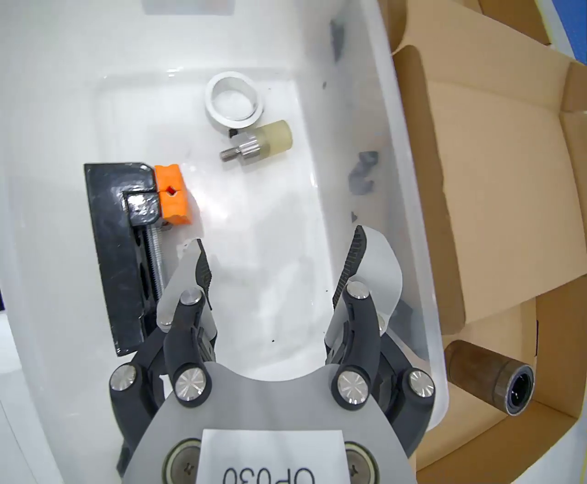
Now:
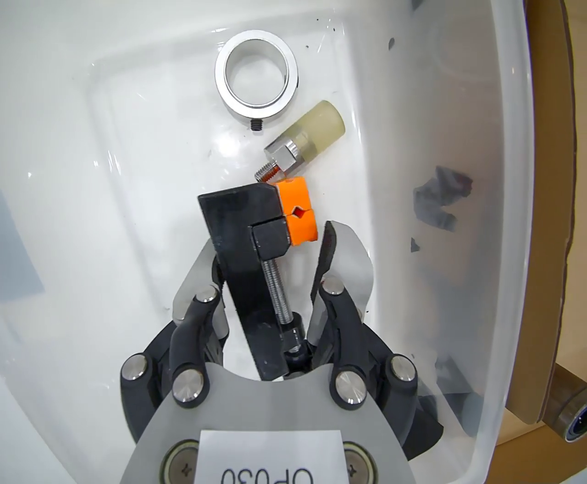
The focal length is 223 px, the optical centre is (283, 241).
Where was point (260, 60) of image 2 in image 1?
[237, 93]
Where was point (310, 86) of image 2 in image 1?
[272, 113]
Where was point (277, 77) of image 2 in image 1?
[248, 105]
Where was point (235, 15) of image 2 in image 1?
[220, 62]
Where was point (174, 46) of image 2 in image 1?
[173, 76]
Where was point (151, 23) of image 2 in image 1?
[157, 58]
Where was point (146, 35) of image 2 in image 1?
[151, 65]
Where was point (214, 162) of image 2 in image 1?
[196, 158]
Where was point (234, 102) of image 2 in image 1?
[217, 115]
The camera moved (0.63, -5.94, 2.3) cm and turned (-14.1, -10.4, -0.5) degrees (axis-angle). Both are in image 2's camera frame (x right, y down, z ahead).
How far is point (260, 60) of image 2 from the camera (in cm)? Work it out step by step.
In image 1: (237, 93)
Lens distortion: too large to triangulate
Estimated depth ≈ 13.0 cm
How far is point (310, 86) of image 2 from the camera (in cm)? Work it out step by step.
In image 1: (272, 113)
Lens distortion: too large to triangulate
Estimated depth ≈ 13.4 cm
